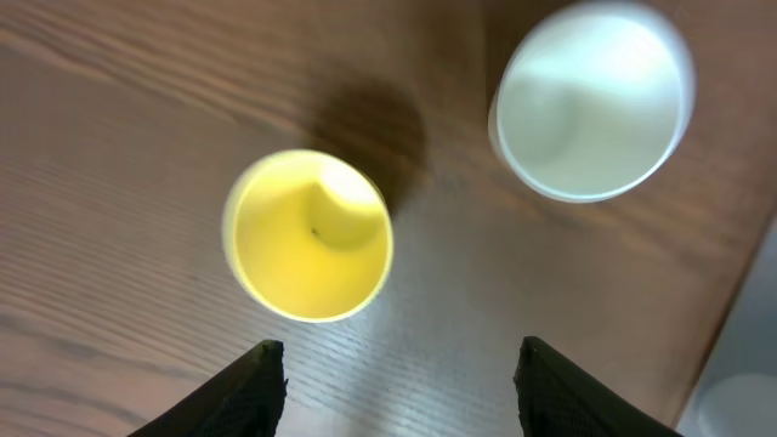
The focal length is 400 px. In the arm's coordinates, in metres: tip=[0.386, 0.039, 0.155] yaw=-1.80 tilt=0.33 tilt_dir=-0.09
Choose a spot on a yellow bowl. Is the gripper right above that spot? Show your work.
Yellow bowl: at (306, 228)
Going straight down, the gripper lands at: (401, 239)
Error right in the image: about -0.061 m
Error up in the image: about 0.006 m
Image right, in the arm's axes = (cos(yaw), sin(yaw)) = (cos(-1.80), sin(-1.80)) = (-0.227, -0.974)
Image up, in the arm's axes = (-sin(yaw), cos(yaw)) = (0.974, -0.227)
Move = error right * image right + error up * image up = -0.061 * (-0.227, -0.974) + 0.006 * (0.974, -0.227) = (0.020, 0.058) m
Target = tip + move = (0.386, 0.039) + (0.020, 0.058) = (0.406, 0.097) m
Length of the move = sqrt(0.020^2 + 0.058^2) = 0.061 m
Lined up (within 0.02 m)? 0.061 >= 0.02, so no
